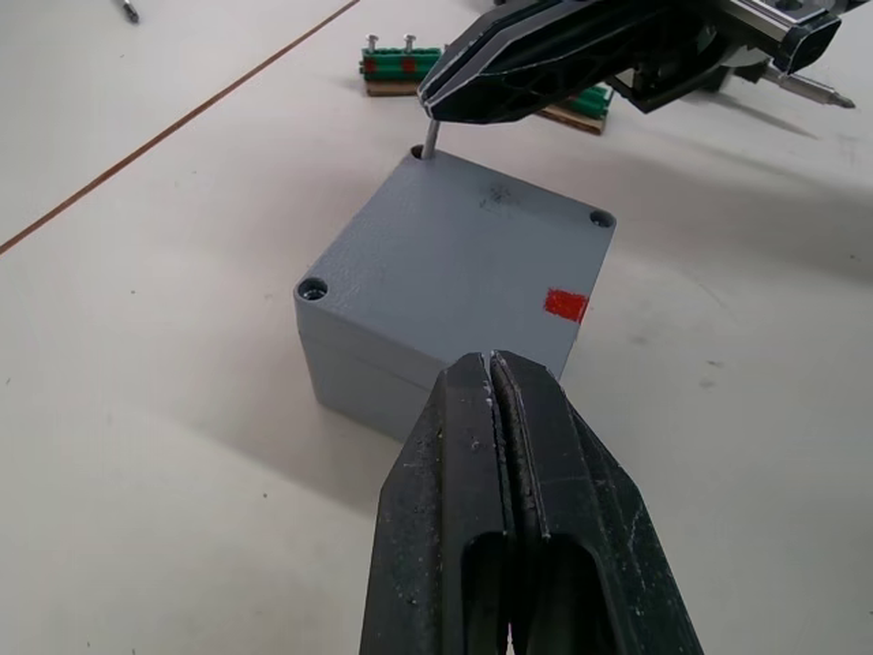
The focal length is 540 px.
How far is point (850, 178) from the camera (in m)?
0.30
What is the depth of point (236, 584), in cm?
14.5
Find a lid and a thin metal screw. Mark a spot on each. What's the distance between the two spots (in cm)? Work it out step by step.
Lid: pixel (464, 261), depth ~ 15.4 cm
Thin metal screw: pixel (430, 137), depth ~ 17.3 cm
Difference in the image plane ~ 4.3 cm
Depth difference = 17.3 - 15.4 = 1.9 cm
Straight-line distance = sqrt(difference in the image plane**2 + depth difference**2) = sqrt(4.3**2 + 1.9**2) = 4.7 cm
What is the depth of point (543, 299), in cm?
14.9
